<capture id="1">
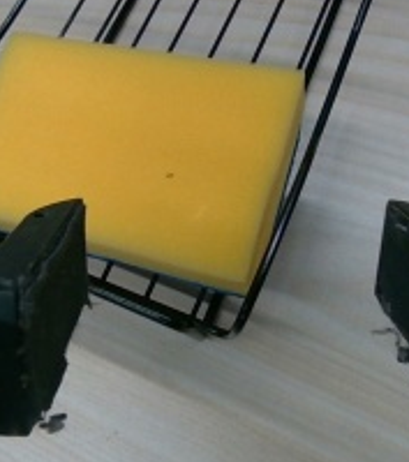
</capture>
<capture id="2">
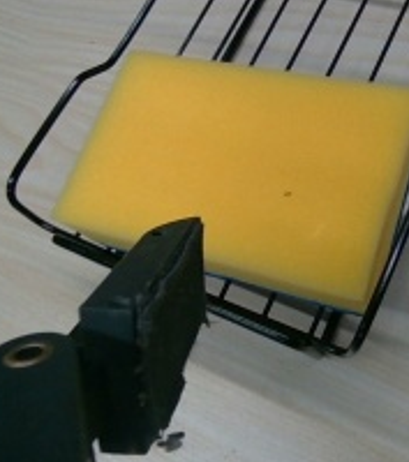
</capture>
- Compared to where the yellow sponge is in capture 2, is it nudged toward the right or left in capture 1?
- Left.
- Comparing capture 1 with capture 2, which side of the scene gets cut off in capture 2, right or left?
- Right.
